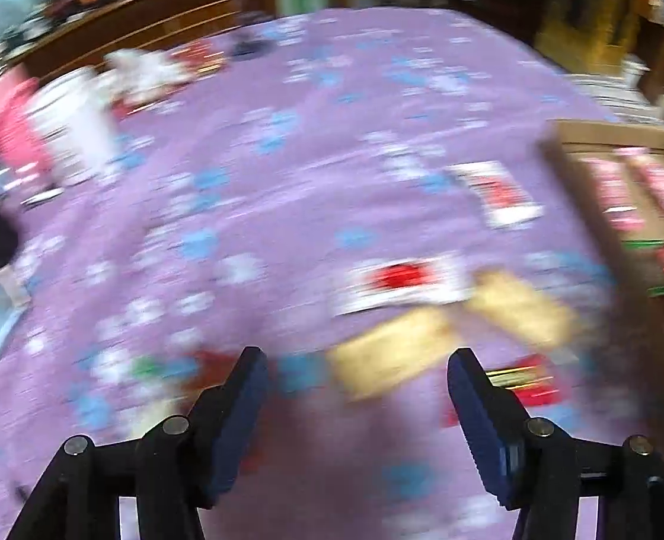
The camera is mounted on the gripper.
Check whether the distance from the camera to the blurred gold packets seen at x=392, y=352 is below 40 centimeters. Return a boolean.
true
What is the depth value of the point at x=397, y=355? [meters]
0.198 meters
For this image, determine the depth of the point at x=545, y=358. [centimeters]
19.3 centimeters
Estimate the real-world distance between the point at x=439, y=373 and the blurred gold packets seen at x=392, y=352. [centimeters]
3.1 centimeters
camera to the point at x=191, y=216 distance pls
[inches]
10.9 inches
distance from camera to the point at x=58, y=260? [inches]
10.4 inches
